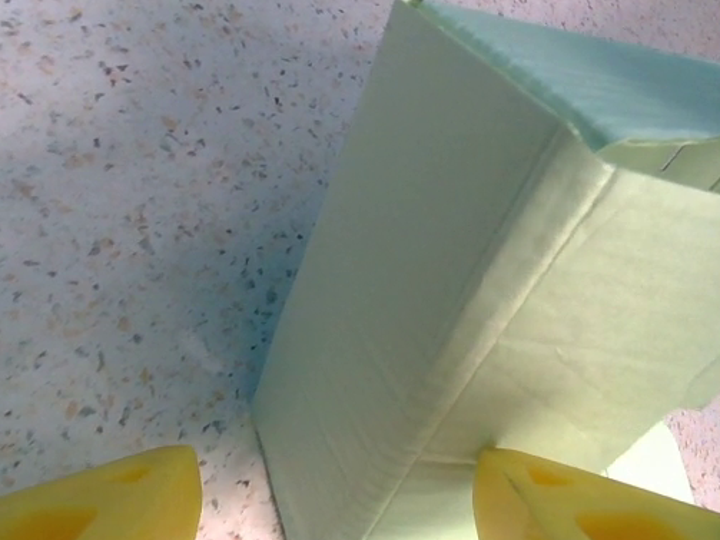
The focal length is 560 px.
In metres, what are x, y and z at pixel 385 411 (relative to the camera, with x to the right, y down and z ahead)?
(0.004, 0.023, 0.089)

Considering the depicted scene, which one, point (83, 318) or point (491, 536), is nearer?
point (491, 536)

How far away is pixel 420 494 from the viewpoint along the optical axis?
99 millimetres

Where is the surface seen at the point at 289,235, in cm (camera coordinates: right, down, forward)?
(-2.0, -1.0, 15.9)

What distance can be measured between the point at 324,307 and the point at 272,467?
0.169 feet

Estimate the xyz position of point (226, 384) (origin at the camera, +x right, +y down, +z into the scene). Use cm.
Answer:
(-3.3, 2.9, 13.8)

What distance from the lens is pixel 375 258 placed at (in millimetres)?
89

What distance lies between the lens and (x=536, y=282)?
6.9 centimetres

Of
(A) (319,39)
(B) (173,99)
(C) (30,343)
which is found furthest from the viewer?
(A) (319,39)

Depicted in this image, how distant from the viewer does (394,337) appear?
0.282ft

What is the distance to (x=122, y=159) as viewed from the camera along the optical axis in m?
0.133

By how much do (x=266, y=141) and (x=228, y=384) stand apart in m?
0.071

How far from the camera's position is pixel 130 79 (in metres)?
0.139

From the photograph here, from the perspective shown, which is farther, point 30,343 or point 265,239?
point 265,239

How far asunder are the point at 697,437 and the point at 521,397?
25.1cm

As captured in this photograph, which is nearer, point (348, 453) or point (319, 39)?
point (348, 453)

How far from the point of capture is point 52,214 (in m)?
0.121

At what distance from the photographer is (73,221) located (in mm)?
123

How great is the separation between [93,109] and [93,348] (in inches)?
2.28

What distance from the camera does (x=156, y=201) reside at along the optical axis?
0.448 feet

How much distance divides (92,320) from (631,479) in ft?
0.733

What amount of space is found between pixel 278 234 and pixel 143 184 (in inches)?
1.54

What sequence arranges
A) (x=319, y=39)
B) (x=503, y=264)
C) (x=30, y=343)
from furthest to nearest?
1. (x=319, y=39)
2. (x=30, y=343)
3. (x=503, y=264)
